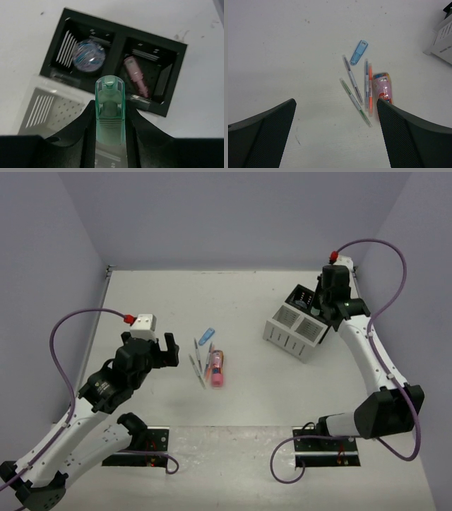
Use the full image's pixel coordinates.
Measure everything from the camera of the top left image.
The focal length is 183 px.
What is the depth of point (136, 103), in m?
0.25
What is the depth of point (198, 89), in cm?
37.5
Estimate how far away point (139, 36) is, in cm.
25.9
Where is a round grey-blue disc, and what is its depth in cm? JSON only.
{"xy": [88, 55], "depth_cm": 31.7}
